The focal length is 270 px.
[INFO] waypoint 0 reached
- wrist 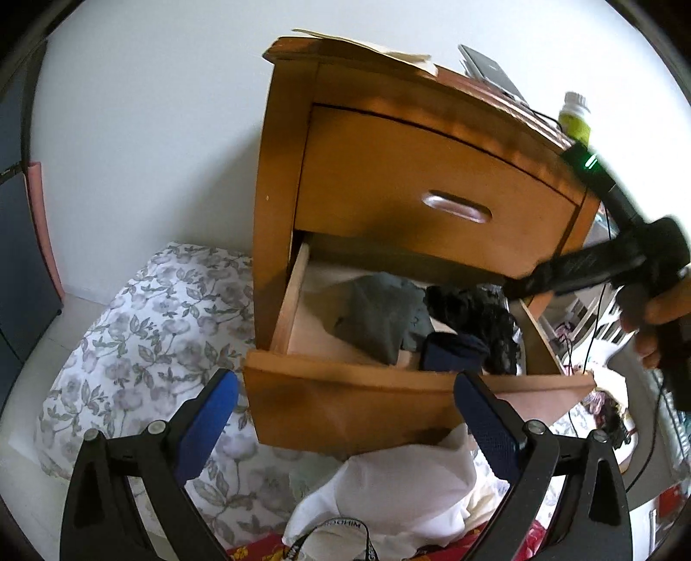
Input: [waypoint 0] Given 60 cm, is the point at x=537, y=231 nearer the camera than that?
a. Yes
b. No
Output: a. Yes
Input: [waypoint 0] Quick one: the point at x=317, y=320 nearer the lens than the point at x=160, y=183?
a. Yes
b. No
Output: a. Yes
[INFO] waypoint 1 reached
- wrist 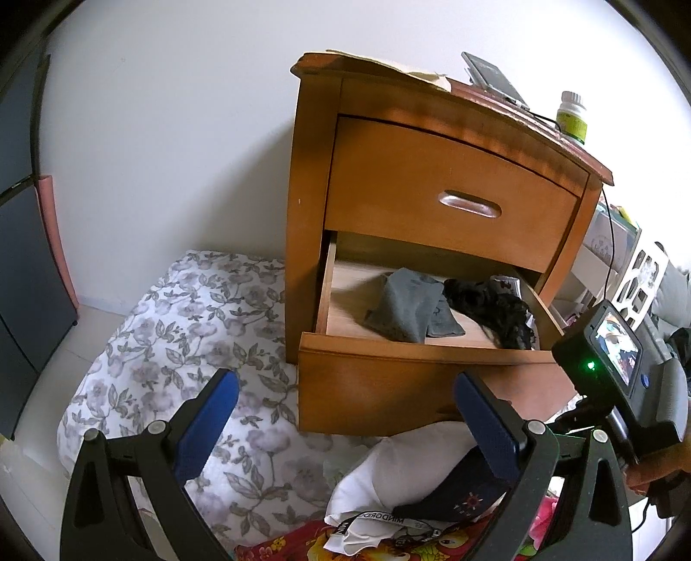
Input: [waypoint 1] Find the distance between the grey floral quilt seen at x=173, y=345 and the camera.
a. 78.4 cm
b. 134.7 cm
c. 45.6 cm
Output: c. 45.6 cm
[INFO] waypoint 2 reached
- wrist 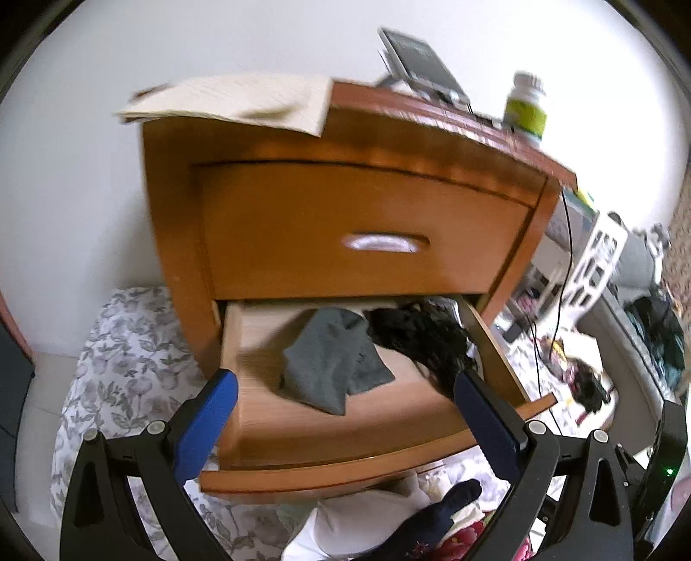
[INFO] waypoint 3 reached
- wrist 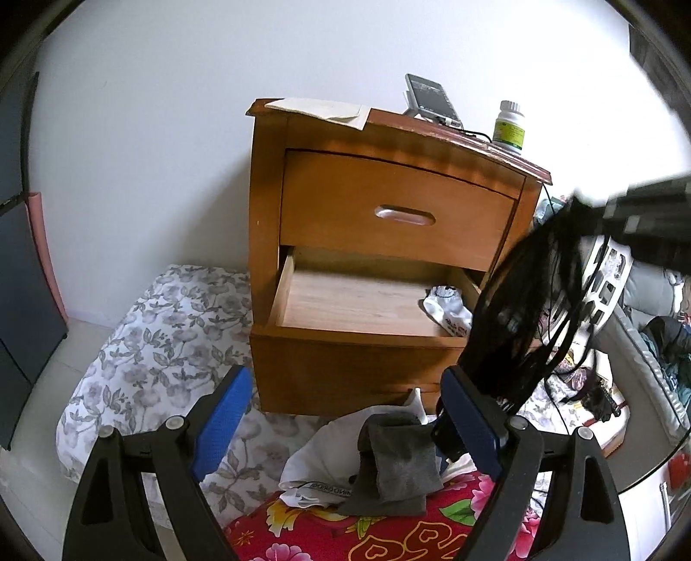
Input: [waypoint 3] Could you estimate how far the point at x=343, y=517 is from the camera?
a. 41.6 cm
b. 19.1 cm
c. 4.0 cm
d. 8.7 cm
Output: b. 19.1 cm
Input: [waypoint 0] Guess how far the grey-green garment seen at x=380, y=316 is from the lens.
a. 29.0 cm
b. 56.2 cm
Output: a. 29.0 cm
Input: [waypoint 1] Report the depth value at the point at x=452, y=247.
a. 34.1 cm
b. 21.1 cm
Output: a. 34.1 cm
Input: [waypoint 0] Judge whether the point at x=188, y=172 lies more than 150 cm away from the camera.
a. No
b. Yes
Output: a. No
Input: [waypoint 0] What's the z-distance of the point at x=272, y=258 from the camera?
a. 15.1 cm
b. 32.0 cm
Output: b. 32.0 cm
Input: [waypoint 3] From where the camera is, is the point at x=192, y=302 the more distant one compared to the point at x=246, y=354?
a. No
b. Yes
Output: b. Yes
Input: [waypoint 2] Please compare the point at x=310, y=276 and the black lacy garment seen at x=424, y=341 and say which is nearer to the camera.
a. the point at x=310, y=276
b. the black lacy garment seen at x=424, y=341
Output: a. the point at x=310, y=276
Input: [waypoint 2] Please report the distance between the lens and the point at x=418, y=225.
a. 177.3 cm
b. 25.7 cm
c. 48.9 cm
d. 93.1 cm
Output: b. 25.7 cm
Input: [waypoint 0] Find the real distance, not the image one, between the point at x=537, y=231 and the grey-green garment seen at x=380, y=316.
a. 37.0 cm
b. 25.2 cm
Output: b. 25.2 cm
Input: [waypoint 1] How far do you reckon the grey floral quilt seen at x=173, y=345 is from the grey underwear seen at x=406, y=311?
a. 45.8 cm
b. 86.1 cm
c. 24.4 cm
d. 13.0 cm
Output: a. 45.8 cm
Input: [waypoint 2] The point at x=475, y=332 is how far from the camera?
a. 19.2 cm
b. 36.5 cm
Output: b. 36.5 cm
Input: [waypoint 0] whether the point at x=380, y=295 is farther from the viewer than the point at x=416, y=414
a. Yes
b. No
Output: a. Yes
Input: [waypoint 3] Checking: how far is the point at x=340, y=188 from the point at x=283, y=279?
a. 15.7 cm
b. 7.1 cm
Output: a. 15.7 cm
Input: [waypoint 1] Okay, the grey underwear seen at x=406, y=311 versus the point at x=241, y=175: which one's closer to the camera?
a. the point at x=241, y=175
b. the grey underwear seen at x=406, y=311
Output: b. the grey underwear seen at x=406, y=311
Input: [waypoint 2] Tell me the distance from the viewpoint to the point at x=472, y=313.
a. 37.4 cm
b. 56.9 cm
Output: a. 37.4 cm
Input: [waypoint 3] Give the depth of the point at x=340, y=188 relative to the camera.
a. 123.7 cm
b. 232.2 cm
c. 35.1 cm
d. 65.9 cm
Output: c. 35.1 cm
